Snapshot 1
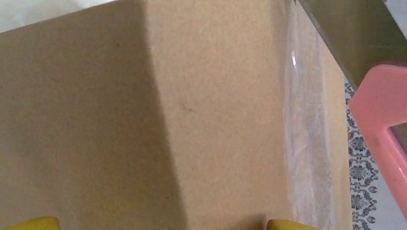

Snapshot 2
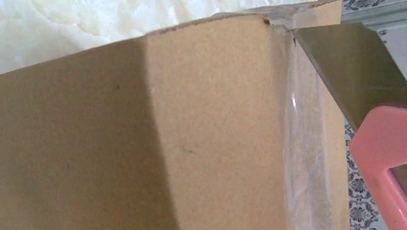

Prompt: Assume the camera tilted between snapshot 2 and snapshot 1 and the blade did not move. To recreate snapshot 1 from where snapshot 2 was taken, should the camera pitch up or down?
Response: down

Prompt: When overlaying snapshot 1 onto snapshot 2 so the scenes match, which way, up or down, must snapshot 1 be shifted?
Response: down

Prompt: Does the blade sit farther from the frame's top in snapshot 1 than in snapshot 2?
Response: no

